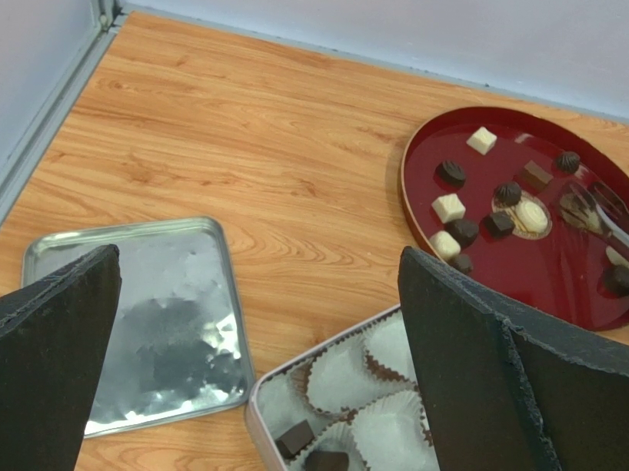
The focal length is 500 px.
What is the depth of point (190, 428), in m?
0.398
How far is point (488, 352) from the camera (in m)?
0.089
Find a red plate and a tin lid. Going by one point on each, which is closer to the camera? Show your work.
Red plate: at (547, 270), depth ~ 52.9 cm
Tin lid: at (178, 373), depth ~ 41.9 cm
Depths: 41.9 < 52.9
Closer to the camera: tin lid
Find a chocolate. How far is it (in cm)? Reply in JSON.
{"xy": [297, 437], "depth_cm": 37.9}
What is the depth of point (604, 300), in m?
0.515
